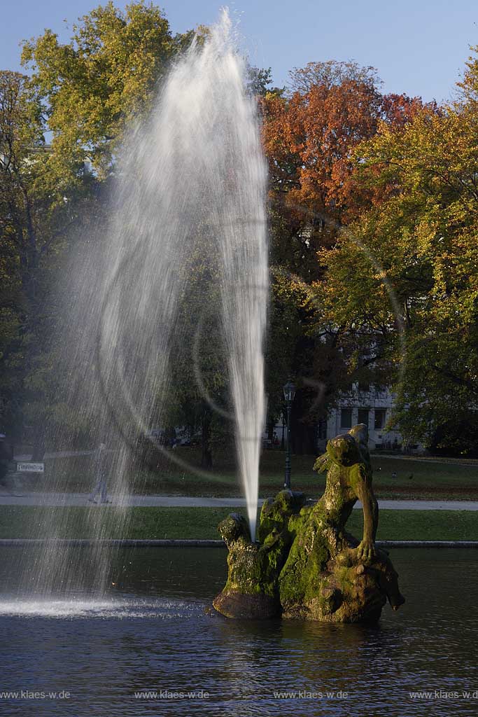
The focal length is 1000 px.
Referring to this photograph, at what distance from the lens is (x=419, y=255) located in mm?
37031

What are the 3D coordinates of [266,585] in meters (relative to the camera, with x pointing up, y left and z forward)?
(-3.06, -0.38, 13.49)

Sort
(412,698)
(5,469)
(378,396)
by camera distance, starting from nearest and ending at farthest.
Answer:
1. (412,698)
2. (5,469)
3. (378,396)

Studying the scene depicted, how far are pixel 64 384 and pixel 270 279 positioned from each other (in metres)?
11.2

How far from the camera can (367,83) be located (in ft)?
160

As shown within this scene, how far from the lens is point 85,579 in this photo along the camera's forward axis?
17391mm

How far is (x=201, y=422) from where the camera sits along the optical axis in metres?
44.3

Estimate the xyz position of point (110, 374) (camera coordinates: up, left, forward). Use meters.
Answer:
(-0.58, 4.75, 36.78)

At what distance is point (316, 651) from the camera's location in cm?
1107

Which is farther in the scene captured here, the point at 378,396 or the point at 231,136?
the point at 378,396

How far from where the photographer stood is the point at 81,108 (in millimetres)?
47812

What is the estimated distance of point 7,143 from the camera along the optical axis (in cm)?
4541

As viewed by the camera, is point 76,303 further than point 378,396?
No

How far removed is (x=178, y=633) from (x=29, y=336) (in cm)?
2912

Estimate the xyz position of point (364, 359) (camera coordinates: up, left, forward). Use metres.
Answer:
(-0.05, -6.35, 50.56)

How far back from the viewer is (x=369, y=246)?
39.3 meters

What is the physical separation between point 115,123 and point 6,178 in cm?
553

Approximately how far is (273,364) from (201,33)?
57.6 ft

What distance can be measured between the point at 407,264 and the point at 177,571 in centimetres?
2272

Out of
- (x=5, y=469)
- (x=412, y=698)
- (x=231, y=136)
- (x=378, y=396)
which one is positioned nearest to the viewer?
(x=412, y=698)

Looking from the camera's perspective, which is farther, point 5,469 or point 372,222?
point 372,222

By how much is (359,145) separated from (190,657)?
31.5m

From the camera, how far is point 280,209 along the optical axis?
1865 inches
